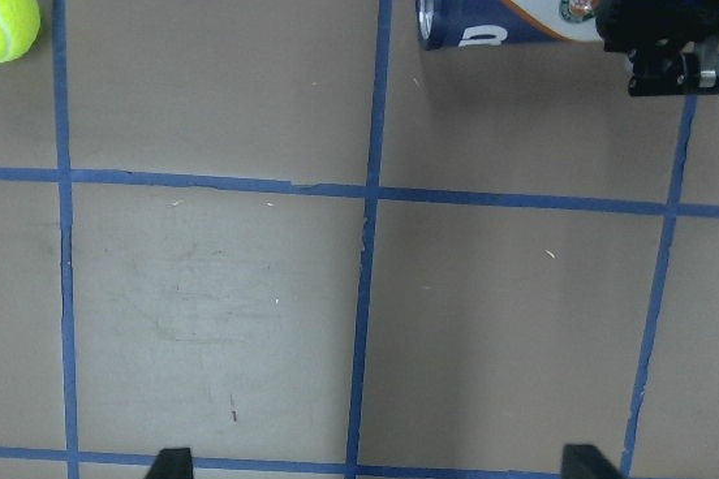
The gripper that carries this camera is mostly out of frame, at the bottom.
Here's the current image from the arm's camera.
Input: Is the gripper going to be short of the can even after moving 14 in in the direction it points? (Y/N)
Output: N.
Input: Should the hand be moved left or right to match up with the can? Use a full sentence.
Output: From the hand's current position, the can is to the right.
